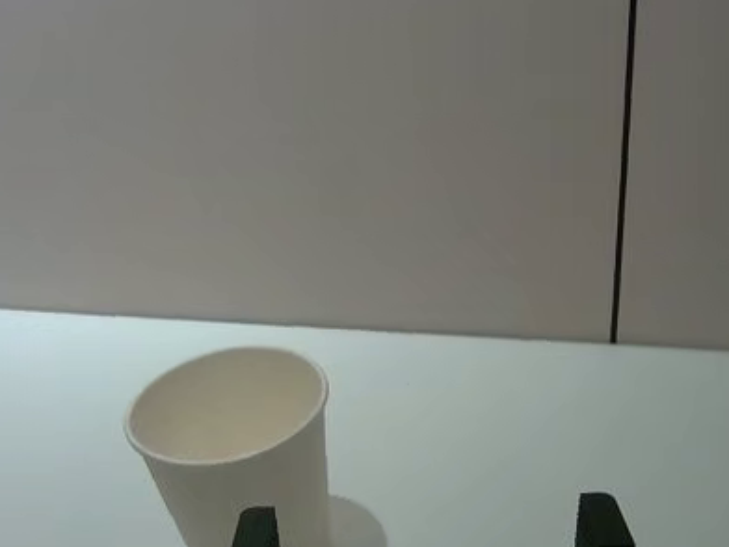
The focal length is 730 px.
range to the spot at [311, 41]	544 millimeters.
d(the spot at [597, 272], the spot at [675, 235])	66 millimeters.
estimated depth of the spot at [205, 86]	581 millimeters.
